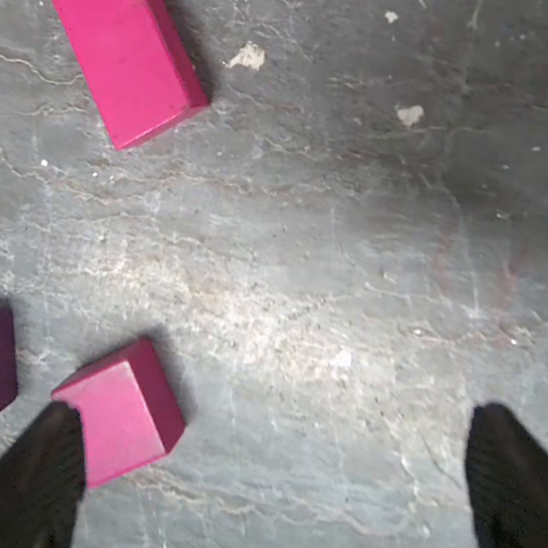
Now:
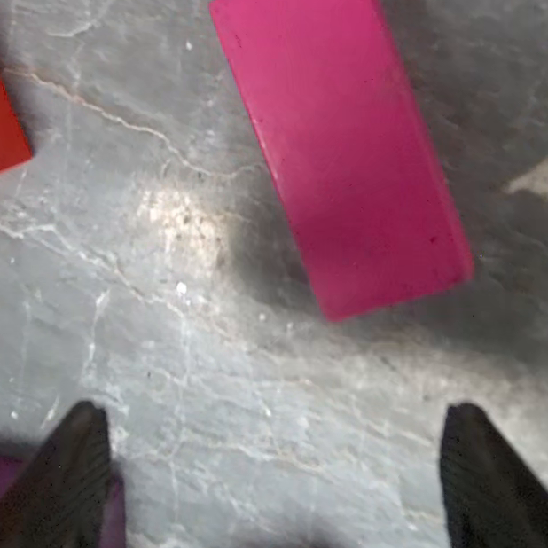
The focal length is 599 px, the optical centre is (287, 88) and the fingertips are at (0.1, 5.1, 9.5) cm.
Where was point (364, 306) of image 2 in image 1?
[137, 137]
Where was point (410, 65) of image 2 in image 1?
out of view
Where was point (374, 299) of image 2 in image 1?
[142, 131]
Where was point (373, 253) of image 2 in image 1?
[138, 101]
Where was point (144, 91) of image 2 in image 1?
[15, 36]
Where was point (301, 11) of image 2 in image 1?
out of view
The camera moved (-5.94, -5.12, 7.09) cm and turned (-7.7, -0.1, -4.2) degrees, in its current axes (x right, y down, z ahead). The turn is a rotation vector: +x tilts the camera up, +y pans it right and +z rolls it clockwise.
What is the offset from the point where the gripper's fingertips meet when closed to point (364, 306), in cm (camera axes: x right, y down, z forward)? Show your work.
Match in image 1: (137, 137)
Lens distortion: small
Corrected for the turn = (137, 137) rotated by (7.7, 0.1, 4.2) degrees = (138, 45)
Parallax in y = 45 - 306 = -261 px
Pixels from centre = 45 - 88 = -43 px
Depth = (focal length · move down - pixels from centre · move ahead) / parallax = (599 · (-5.12) - (-43) · 7.09) / (-261) = (-3066.88 - (-304.87)) / (-261) = -2762.01 / (-261) = 10.6 cm
Right of the camera ≈ 1.4 cm
Down from the camera ≈ 3.6 cm
From the fingertips = (right, down, depth) - fingertips = (1.4, 3.6, 10.6) - (0.1, 5.1, 9.5) = (1.3, -1.5, 1.1) cm
Would the fingertips close on that exact spot? no
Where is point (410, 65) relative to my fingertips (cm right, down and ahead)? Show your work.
Match in image 1: out of view, so can't triangulate
Depth ≈ 11.7 cm
Right of the camera = (x - centre x) · depth / focal length = (410 - 287) · 11.7 / 599 = 2.4 cm
Down from the camera = (y - centre y) · depth / focal length = (65 - 88) · 11.7 / 599 = -0.4 cm
From the fingertips = (right, down, depth) - fingertips = (2.4, -0.4, 11.7) - (0.1, 5.1, 9.5) = (2.3, -5.5, 2.2) cm
Would the fingertips close on that exact spot? no
